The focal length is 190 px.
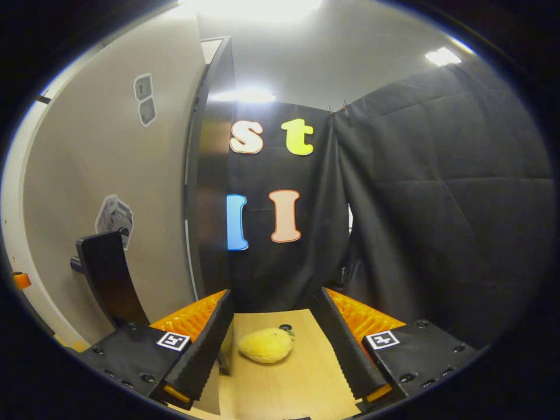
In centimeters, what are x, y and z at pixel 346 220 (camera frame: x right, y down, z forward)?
(36.6, 6.2, 96.9)

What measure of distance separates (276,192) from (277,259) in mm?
414

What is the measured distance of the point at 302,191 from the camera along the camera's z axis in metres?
1.037

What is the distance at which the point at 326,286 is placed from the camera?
3.185 feet

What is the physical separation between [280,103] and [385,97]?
660 mm

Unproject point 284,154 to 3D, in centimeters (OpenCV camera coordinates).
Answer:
(2.6, -35.7, 100.7)

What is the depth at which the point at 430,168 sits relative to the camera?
49.0 centimetres

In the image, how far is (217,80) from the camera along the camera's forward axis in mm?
280

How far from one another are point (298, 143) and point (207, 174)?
0.844 meters

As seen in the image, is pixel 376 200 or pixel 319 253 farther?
pixel 319 253

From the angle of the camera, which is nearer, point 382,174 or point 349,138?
point 382,174

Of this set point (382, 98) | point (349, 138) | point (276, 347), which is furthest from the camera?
point (349, 138)

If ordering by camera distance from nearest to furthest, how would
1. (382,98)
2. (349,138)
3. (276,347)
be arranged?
(276,347), (382,98), (349,138)

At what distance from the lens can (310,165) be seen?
1052 millimetres

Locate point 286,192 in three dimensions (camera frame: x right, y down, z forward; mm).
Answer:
(37, -110, 1009)

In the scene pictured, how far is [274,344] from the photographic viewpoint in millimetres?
462

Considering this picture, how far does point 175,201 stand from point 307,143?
0.991 meters

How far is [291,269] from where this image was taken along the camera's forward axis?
1.022m

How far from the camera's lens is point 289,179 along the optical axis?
3.329 feet

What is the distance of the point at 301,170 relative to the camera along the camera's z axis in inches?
40.77

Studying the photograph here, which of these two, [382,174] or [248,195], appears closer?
[382,174]

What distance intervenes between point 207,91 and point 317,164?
89.9cm

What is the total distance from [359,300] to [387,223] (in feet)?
1.612
